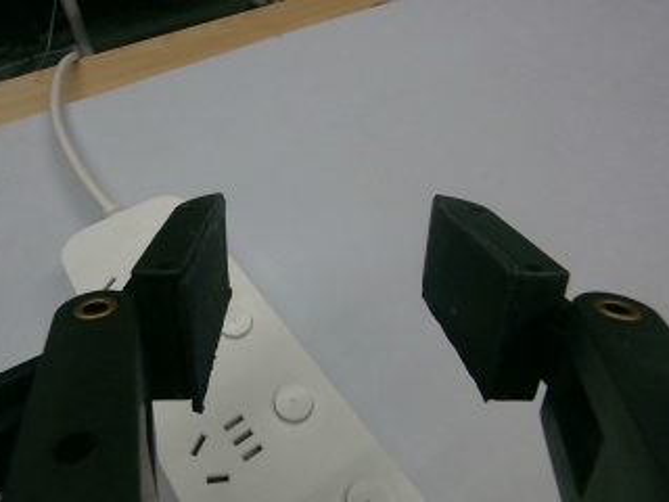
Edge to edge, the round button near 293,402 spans 1.4 cm.
